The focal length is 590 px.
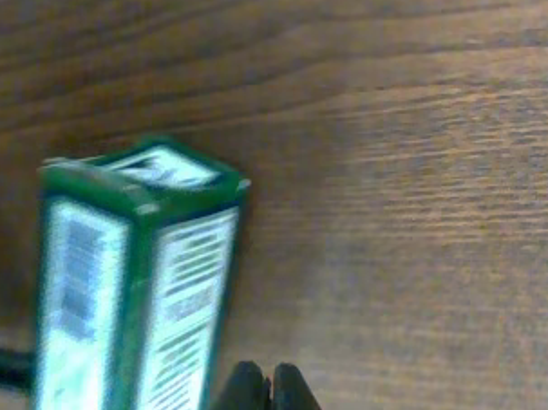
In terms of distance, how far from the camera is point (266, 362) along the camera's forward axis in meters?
0.133

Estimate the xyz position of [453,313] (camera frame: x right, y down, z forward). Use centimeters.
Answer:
(3.4, 2.0, 11.2)

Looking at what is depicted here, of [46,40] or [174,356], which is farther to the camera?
[46,40]

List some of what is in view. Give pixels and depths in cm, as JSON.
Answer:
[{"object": "barcode", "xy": [75, 288], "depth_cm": 9.9}]

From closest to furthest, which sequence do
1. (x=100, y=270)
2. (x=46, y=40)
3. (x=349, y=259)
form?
1. (x=100, y=270)
2. (x=349, y=259)
3. (x=46, y=40)

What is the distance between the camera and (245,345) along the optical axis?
13.4 cm

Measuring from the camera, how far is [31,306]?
16.2 cm

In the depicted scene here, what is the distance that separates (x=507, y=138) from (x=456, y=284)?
0.094 ft

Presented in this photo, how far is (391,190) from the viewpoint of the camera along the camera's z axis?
112 mm

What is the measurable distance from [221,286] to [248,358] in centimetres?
2.3

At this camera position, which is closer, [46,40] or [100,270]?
[100,270]

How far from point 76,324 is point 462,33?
0.083m

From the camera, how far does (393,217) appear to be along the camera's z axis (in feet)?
0.370

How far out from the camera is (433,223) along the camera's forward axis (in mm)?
110

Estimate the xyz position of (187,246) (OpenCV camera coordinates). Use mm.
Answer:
(-16, 7, 107)

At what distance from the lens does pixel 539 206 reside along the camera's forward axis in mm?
101

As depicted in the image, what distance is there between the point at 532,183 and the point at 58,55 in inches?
4.27

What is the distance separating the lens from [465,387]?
4.49 inches
